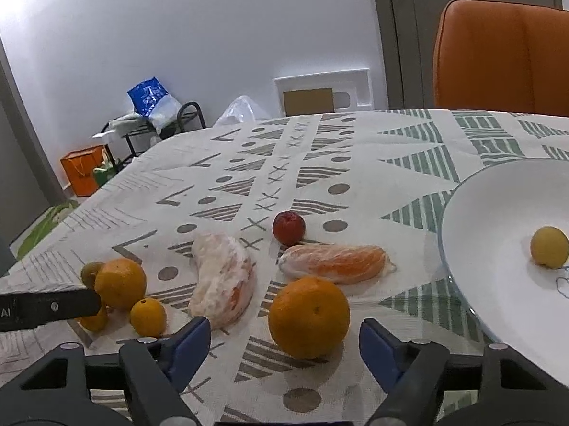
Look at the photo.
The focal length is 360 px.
Query: Teleop here, how wide is the small orange fruit at pixel <309, 316> so I can set the jaws?
[A] 2.5cm
[B] 4.2cm
[C] 12.0cm
[D] 7.1cm
Result: [B]
Query: What is the distance between the camera and the yellow-green fruit at pixel <551, 249>?
[A] 10.5cm
[B] 17.4cm
[C] 3.9cm
[D] 6.4cm
Result: [B]
Query: How do the small orange fruit at pixel <309, 316> and the red fruit at pixel <288, 223> compare, which is closer to the camera?
[A] the small orange fruit
[B] the red fruit
Result: [A]
Query: Estimate the distance that separates the yellow-green fruit at pixel <551, 249> and the red fruit at pixel <288, 223>.
[A] 4.6cm
[B] 18.1cm
[C] 9.2cm
Result: [B]
